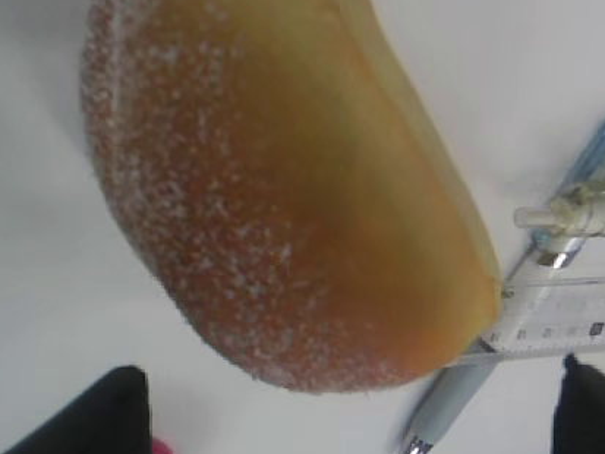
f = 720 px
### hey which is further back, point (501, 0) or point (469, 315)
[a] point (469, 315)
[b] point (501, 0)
[b]

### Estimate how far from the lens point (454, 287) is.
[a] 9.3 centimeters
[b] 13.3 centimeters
[b]

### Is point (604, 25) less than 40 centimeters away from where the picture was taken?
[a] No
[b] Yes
[b]

